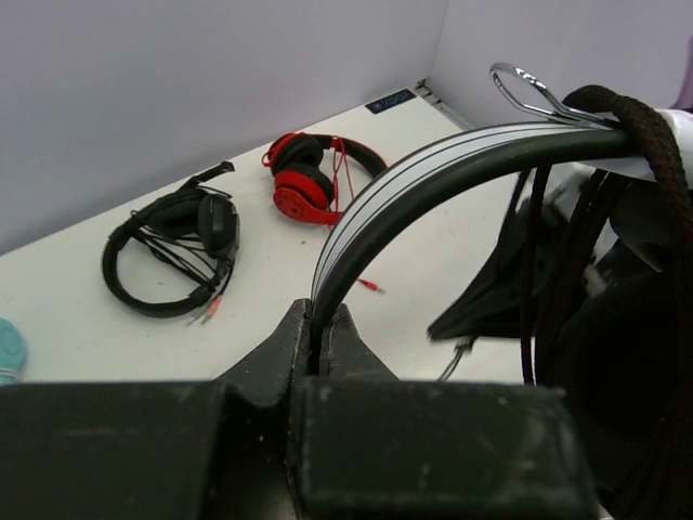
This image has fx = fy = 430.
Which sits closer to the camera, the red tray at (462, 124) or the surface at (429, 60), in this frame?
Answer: not found
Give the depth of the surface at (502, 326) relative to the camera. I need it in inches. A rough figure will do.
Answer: 12
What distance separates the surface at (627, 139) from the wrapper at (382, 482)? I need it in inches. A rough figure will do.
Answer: wrapper not visible
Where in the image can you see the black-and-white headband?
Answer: (433, 173)
